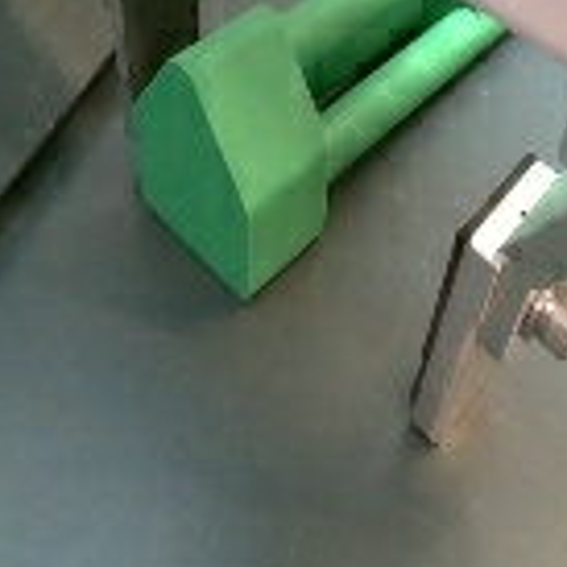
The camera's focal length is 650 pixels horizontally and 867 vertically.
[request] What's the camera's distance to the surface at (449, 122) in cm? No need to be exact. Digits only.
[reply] 19
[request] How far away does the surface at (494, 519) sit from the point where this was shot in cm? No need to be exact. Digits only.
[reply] 12
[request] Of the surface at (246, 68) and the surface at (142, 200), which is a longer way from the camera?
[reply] surface at (142, 200)
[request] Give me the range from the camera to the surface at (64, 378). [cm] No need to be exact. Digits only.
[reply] 14
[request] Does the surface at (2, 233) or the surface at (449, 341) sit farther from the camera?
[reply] surface at (2, 233)
